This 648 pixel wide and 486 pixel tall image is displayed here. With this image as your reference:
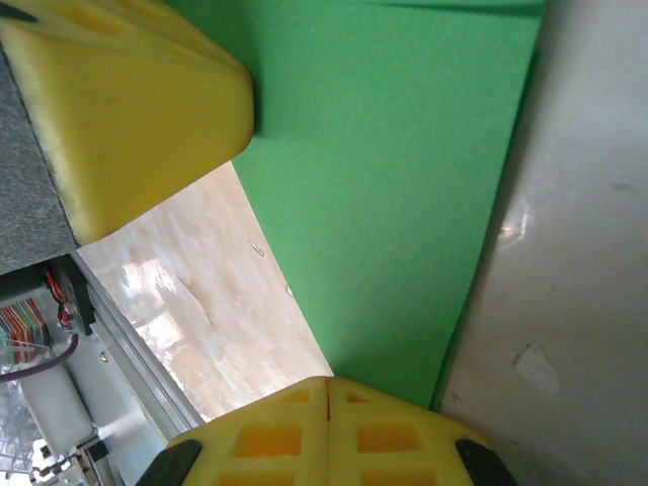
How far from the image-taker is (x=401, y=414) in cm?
7.2

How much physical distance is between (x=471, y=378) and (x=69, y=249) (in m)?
0.073

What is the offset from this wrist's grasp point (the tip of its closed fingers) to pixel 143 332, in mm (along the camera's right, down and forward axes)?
(-103, 13, 132)

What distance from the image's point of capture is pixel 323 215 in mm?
79

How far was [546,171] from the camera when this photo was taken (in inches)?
1.90

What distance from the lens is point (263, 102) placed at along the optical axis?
0.264ft

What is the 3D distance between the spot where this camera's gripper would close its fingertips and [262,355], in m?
0.035

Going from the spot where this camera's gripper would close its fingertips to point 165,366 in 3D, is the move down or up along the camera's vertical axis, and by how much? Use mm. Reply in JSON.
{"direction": "down", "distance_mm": 29}

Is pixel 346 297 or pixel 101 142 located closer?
pixel 101 142

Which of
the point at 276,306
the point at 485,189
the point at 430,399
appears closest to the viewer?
the point at 485,189

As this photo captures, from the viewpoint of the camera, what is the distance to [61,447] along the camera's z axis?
2.222 ft

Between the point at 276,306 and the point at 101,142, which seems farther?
the point at 276,306

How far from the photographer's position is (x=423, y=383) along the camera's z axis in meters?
0.074

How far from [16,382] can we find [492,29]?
824 millimetres

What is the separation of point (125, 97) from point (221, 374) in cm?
11.9

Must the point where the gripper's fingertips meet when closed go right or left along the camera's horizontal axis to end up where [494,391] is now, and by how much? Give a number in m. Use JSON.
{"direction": "right", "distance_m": 0.027}

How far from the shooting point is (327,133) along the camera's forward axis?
71 millimetres

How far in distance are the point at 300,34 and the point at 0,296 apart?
0.396m

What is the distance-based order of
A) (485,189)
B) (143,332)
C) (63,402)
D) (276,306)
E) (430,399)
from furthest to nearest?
1. (63,402)
2. (143,332)
3. (276,306)
4. (430,399)
5. (485,189)

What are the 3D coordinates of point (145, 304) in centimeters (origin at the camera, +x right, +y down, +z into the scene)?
(-9.1, 2.9, 20.1)

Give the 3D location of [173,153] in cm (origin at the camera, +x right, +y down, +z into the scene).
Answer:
(-2.7, -1.7, 7.1)

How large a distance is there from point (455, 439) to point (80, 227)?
0.234 feet

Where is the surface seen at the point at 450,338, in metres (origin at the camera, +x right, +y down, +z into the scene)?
(0.021, 0.015, 0.066)

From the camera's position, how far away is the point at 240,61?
81 millimetres

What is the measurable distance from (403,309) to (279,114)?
0.145ft

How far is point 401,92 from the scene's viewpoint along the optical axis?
57 millimetres
